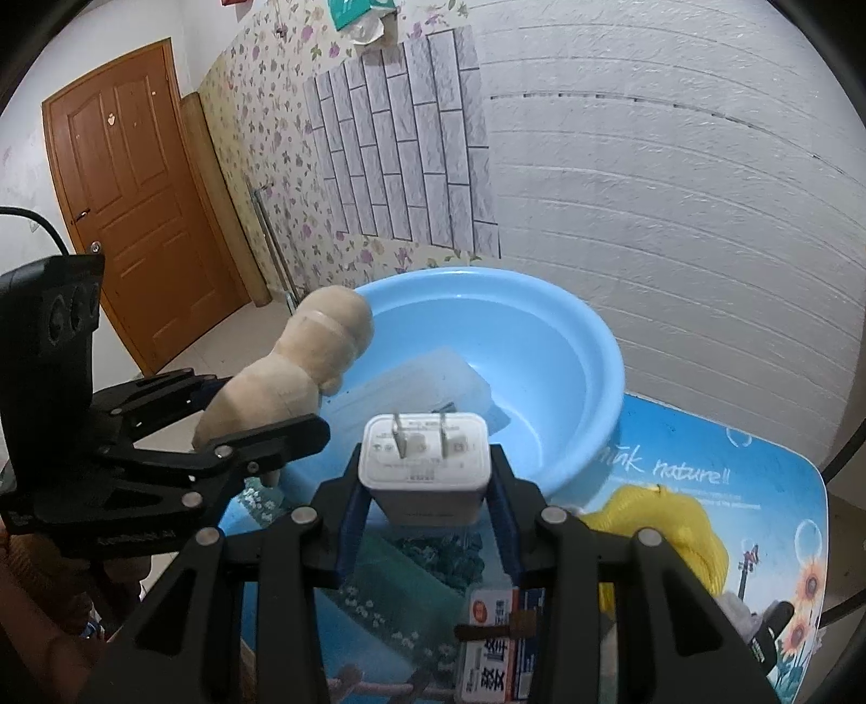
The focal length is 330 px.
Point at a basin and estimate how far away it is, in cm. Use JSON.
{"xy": [573, 347], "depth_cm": 23.3}
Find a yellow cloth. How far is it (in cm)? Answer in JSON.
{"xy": [670, 526], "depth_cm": 12.6}
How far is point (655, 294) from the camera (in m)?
0.575
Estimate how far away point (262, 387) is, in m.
0.135
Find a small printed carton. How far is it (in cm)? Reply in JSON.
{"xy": [497, 645], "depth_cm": 12.4}
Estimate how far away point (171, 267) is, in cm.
145.2
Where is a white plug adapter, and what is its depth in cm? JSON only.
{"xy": [425, 461], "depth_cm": 9.5}
